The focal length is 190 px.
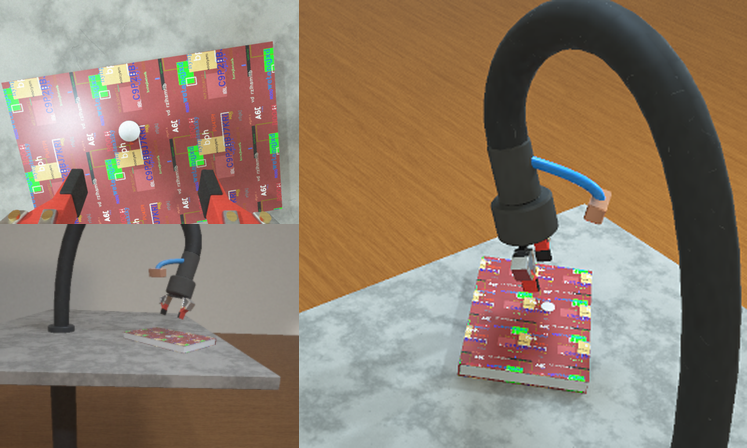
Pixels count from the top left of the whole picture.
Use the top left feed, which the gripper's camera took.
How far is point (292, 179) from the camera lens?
207 mm

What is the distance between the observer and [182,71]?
0.167 metres

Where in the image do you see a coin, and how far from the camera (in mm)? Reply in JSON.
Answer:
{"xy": [129, 131], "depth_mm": 171}

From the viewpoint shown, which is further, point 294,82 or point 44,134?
point 294,82

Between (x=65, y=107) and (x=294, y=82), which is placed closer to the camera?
(x=65, y=107)

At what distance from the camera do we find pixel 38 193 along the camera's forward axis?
0.584 ft

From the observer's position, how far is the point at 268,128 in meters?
0.177

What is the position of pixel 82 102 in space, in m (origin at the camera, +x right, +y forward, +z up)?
(-0.060, 0.168, 0.009)

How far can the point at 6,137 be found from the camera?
190 millimetres

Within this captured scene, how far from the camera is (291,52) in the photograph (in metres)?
0.188

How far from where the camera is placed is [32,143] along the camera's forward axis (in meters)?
0.171

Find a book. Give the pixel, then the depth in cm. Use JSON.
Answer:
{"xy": [172, 141], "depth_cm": 17.6}

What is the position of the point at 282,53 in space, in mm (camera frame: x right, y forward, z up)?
(133, 188, 58)

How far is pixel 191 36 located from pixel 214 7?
0.034 metres

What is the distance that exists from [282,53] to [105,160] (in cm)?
20.3

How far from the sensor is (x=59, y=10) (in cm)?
17.5

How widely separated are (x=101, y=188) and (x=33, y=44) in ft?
0.496

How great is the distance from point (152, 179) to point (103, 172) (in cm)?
4.7
